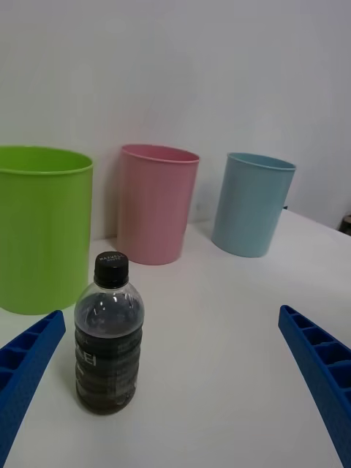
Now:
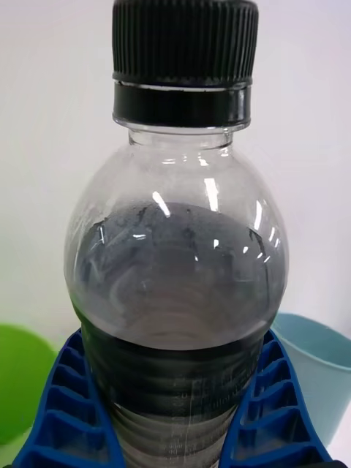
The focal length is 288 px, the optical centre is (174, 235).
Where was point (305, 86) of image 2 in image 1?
out of view
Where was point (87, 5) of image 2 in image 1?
out of view
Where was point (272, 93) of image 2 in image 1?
out of view
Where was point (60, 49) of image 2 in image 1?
out of view
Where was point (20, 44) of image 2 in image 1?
out of view
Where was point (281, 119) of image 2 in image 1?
out of view
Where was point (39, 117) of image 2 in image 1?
out of view
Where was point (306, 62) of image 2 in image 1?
out of view
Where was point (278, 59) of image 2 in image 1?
out of view
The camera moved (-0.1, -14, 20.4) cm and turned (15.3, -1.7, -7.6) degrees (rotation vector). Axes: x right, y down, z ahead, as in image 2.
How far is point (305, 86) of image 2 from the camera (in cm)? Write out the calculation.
Match in image 1: out of view, so can't triangulate
Estimated depth ≈ 52.4 cm
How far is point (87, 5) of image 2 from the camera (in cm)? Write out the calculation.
Match in image 1: out of view, so can't triangulate
Estimated depth ≈ 31.7 cm
